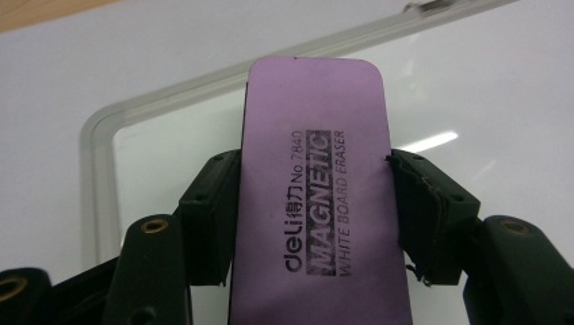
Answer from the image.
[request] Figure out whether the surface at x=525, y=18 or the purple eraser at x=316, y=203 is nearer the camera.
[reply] The purple eraser at x=316, y=203
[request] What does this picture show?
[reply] A black gripper is holding a purple magnetic whiteboard eraser above a small framed whiteboard.
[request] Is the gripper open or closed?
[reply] The gripper is closed on an object, with its fingers held apart by it.
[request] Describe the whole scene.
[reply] Two black gripper fingers hold a purple eraser with dark printed text on it, one finger on each side. Below it is a whiteboard with a pale grey frame and rounded corner, lying on a white surface. A bit of light brown surface shows at the top left, and light reflects off the board on the right.
